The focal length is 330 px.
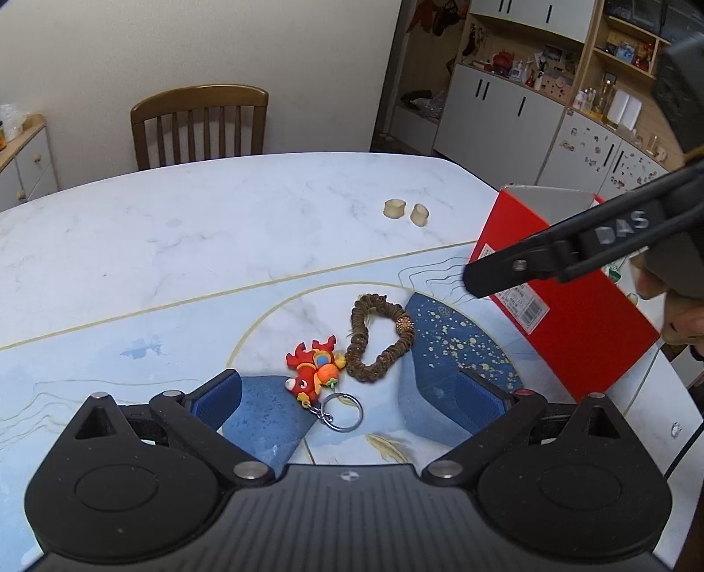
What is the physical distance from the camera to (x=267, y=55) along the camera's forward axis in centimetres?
91.5

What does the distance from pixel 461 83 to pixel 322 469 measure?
276.0 centimetres

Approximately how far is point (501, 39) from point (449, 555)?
9.999 feet

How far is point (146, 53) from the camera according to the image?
69.2 cm

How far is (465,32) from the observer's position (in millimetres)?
1937

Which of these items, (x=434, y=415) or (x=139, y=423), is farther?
(x=434, y=415)

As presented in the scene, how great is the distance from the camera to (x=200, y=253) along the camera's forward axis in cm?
31.3

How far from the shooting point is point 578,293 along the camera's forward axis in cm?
24.1

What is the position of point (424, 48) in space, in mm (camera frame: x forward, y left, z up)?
(2445, -671, 2202)

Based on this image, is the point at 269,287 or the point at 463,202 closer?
the point at 269,287

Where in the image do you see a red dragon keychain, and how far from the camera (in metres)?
[313, 369], 0.228 metres

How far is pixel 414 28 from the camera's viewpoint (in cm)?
231.4

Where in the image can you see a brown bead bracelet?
(379, 336)

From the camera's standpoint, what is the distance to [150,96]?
801mm

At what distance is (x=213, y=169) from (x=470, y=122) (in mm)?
2323

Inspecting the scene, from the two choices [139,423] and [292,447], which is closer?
[139,423]

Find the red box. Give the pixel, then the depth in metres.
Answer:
(573,325), 0.250 metres

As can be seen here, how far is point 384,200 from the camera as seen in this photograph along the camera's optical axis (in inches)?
18.14

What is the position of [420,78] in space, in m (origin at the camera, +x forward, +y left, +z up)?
(2.628, -0.641, 1.946)

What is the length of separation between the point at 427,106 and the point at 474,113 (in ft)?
1.870
